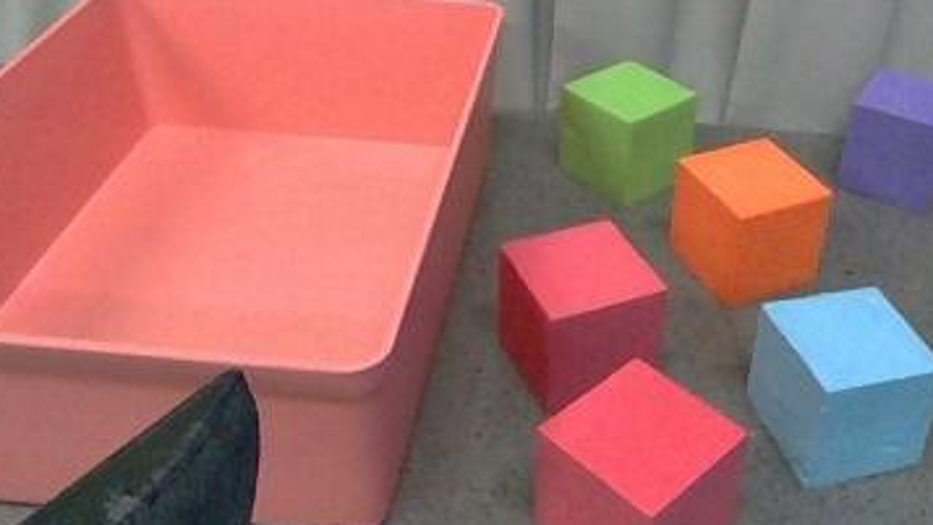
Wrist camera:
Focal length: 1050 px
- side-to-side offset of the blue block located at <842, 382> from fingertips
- 0.095 m to the right
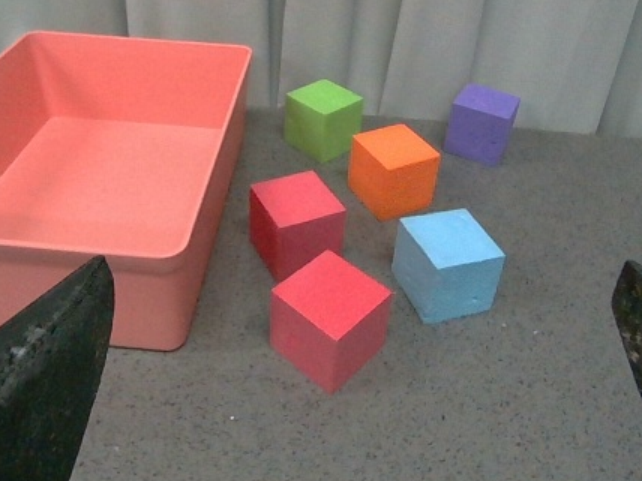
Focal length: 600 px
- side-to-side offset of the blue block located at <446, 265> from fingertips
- 0.092 m to the right
